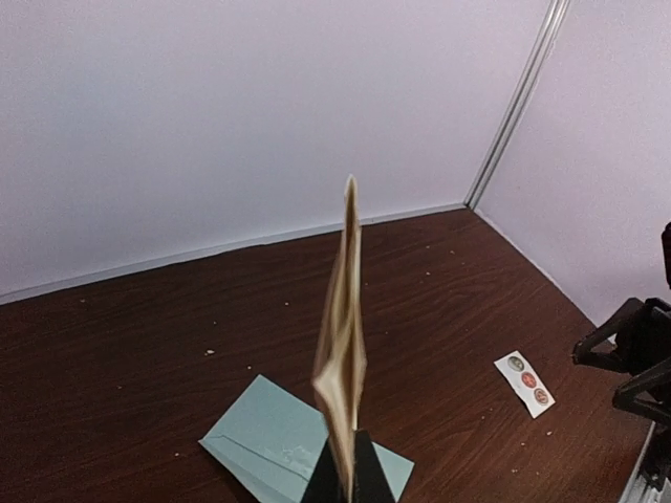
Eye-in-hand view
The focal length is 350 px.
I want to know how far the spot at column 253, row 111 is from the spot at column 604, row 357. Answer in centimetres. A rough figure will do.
Approx. 51 cm
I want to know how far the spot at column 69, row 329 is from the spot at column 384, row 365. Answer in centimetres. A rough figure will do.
Approx. 44 cm
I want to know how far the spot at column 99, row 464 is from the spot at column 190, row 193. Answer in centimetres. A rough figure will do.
Approx. 39 cm
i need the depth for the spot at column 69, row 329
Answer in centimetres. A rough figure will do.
Approx. 38 cm
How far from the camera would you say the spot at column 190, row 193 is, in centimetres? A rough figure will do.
Approx. 49 cm
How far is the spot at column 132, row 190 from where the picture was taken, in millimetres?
Approx. 428 mm
